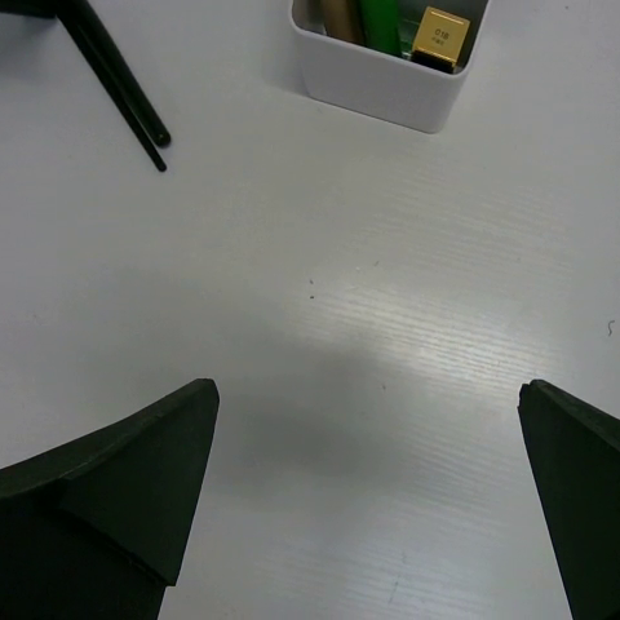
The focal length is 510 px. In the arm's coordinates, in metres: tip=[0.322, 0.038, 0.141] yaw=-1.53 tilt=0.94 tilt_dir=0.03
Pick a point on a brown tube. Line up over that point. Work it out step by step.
Brown tube: at (342, 22)
Going straight down, the gripper lands at: (364, 374)
Gap right in the picture ≈ -0.011 m
Gap up in the picture ≈ 0.186 m
Picture right, in the arm's axes = (cos(yaw), sin(yaw)) = (cos(-1.53), sin(-1.53)) = (0.041, -0.999)
Picture up, in the arm's axes = (-sin(yaw), cos(yaw)) = (0.999, 0.041)
Move = gap right × picture right + gap up × picture up = -0.011 × (0.041, -0.999) + 0.186 × (0.999, 0.041) = (0.185, 0.019) m
Target = tip + move = (0.322, 0.038) + (0.185, 0.019) = (0.507, 0.057) m
Length of the move = √(0.185² + 0.019²) = 0.186 m
Lined up already (within 0.02 m)? 0.186 ≥ 0.02, so no
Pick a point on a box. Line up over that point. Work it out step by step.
Box: at (357, 78)
Going straight down, the gripper lands at: (364, 374)
Gap right in the picture ≈ -0.004 m
Gap up in the picture ≈ 0.163 m
Picture right, in the arm's axes = (cos(yaw), sin(yaw)) = (cos(-1.53), sin(-1.53)) = (0.041, -0.999)
Picture up, in the arm's axes = (-sin(yaw), cos(yaw)) = (0.999, 0.041)
Move = gap right × picture right + gap up × picture up = -0.004 × (0.041, -0.999) + 0.163 × (0.999, 0.041) = (0.163, 0.011) m
Target = tip + move = (0.322, 0.038) + (0.163, 0.011) = (0.485, 0.049) m
Length of the move = √(0.163² + 0.011²) = 0.163 m
Lined up already (within 0.02 m)? 0.163 ≥ 0.02, so no
